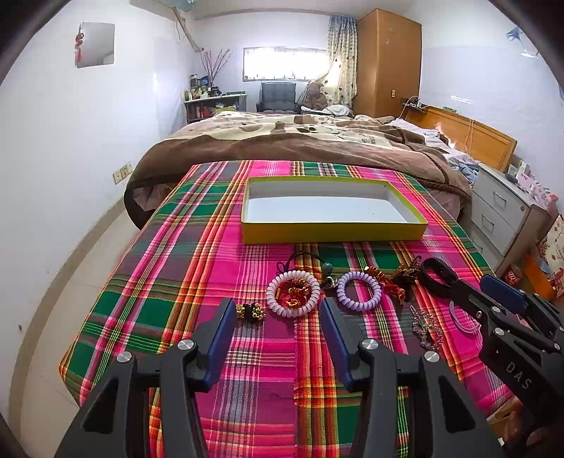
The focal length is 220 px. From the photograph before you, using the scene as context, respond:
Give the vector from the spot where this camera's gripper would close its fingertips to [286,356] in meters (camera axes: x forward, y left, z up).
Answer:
(0.040, -0.006, -0.061)

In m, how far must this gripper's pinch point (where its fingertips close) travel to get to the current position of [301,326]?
0.079

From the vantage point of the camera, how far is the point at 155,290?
216 mm

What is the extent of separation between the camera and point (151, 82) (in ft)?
4.437

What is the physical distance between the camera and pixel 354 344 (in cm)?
7.7

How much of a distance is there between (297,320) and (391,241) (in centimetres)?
19.6

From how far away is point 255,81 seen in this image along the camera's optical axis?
2334 millimetres

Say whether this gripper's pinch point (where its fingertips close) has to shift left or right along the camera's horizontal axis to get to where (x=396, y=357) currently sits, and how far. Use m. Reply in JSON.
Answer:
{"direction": "right", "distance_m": 0.047}

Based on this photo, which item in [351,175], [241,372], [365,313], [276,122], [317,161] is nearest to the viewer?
[241,372]

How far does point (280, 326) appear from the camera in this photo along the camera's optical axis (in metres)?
0.194

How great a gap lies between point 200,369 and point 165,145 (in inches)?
39.36

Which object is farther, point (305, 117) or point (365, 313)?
point (305, 117)

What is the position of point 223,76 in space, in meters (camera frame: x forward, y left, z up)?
(2.230, 0.769, 2.347)

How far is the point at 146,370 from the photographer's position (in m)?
0.061

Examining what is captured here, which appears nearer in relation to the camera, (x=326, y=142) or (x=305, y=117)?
(x=326, y=142)

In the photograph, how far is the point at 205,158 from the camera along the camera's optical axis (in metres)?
0.775

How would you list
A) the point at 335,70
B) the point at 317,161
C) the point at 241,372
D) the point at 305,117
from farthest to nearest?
the point at 335,70 → the point at 305,117 → the point at 317,161 → the point at 241,372

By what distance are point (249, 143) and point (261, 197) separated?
0.576 metres

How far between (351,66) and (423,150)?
2.026 m

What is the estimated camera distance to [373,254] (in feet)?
0.901

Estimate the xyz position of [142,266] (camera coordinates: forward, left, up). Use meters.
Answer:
(0.243, 0.179, -0.027)

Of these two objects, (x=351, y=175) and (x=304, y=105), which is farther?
(x=304, y=105)

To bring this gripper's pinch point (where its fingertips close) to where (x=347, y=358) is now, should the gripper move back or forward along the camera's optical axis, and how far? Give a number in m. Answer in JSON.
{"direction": "back", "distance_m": 0.060}

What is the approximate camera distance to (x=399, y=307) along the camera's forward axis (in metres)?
0.207

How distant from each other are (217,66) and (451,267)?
3.317 meters

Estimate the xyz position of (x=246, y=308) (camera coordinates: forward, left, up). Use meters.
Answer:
(0.197, 0.031, -0.058)

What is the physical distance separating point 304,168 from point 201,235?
322 millimetres
